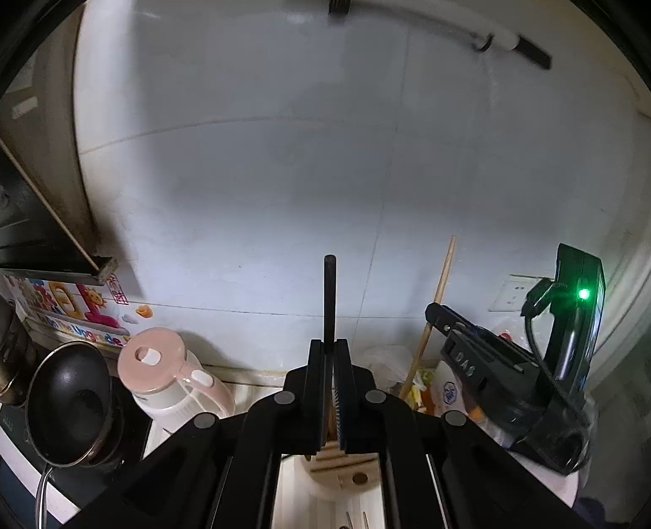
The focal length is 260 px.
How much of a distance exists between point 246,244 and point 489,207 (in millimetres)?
350

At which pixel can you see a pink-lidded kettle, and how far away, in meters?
(164, 380), 0.290 meters

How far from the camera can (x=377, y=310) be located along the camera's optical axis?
16.70 inches

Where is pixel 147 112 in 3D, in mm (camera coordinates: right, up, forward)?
(-218, 193, 220)

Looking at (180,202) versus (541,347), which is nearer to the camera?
(180,202)

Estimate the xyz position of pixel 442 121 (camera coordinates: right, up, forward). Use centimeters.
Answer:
(13.6, 17.1, 24.8)

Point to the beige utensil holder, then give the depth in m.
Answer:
(341, 469), 0.244 m

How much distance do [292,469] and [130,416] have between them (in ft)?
1.312

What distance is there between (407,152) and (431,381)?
1.276ft

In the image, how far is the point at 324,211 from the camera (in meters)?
0.320

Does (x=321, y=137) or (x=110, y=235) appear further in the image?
(x=110, y=235)

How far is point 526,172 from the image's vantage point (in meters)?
0.274

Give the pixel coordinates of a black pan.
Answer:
(67, 401)

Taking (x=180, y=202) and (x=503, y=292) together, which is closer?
(x=180, y=202)

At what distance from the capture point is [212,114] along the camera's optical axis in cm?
23.9

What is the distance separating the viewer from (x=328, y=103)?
242 millimetres

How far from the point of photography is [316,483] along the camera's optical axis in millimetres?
226

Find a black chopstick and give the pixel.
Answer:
[329,296]

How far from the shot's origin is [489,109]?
230 millimetres

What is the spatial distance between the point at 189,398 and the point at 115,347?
393 millimetres

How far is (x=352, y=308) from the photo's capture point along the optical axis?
420 millimetres
